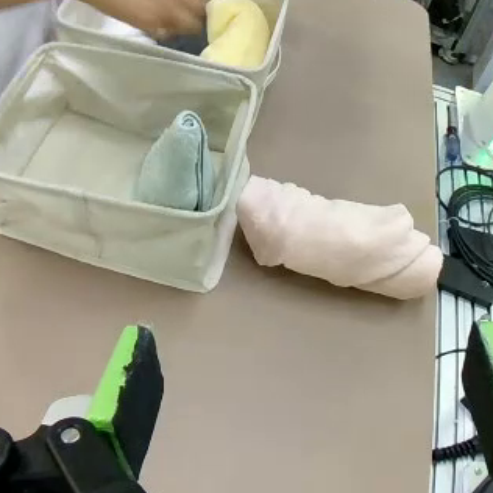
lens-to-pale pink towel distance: 60.1 centimetres
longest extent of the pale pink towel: 23.4 centimetres
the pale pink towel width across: 9.3 centimetres
